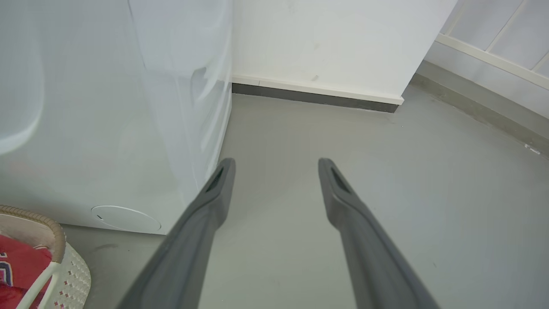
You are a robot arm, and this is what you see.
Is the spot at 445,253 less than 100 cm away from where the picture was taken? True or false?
true
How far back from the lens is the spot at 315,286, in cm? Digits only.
40.2
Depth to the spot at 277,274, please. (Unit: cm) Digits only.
41.2
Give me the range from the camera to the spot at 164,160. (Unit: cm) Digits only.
25.8
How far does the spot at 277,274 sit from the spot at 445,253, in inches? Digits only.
15.4
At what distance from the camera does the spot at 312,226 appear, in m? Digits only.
0.492
